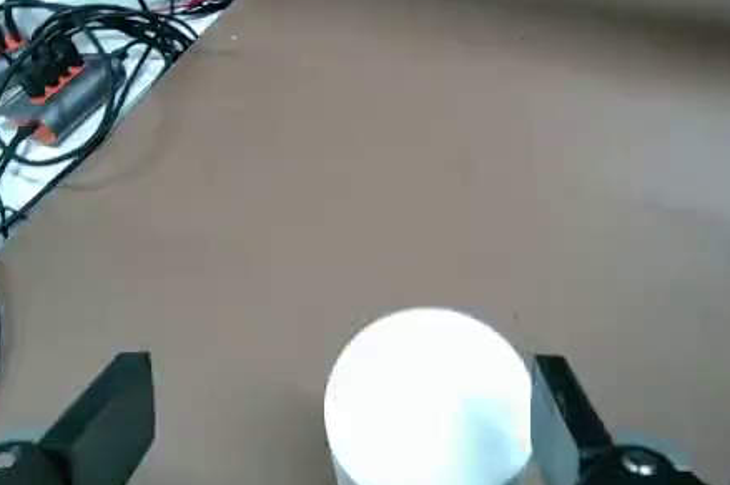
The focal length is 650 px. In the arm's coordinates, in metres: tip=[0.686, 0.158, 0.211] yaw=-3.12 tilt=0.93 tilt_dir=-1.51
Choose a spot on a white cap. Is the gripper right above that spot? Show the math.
White cap: pixel (428, 412)
Where the gripper would land: (356, 414)
Offset right in the image ≈ 0.020 m
Offset up in the image ≈ 0.001 m
Image right, in the arm's axes = (cos(yaw), sin(yaw)) = (cos(-3.12), sin(-3.12)) = (-1.000, -0.022)
Image up, in the arm's axes = (-sin(yaw), cos(yaw)) = (0.022, -1.000)
Move = offset right * image right + offset up * image up = 0.020 * (-1.000, -0.022) + 0.001 * (0.022, -1.000) = (-0.020, -0.001) m
Goal = tip + move = (0.686, 0.158) + (-0.020, -0.001) = (0.666, 0.157) m
Distance to move = sqrt((-0.020)^2 + (-0.001)^2) = 0.02002 m
Lined up (within 0.02 m)? 0.02002 >= 0.02, so no
